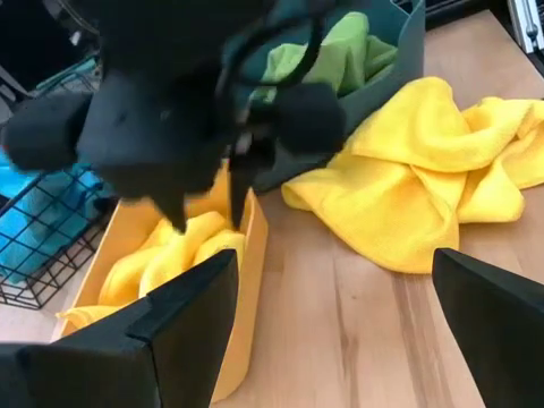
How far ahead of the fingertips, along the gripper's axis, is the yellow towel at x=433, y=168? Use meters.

0.202 meters

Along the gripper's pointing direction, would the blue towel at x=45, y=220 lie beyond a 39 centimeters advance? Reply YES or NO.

NO

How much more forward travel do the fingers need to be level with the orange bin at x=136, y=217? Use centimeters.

26.0 centimeters

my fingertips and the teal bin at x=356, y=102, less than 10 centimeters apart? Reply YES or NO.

NO

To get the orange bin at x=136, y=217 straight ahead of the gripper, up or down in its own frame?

down

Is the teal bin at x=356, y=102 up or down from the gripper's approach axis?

up

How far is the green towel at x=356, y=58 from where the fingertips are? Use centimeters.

29.0 centimeters

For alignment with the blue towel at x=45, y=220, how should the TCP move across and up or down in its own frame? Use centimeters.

29.9 centimeters left / 9.8 centimeters down

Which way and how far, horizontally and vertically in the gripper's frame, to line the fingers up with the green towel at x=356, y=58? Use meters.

0.041 meters right / 0.070 meters up

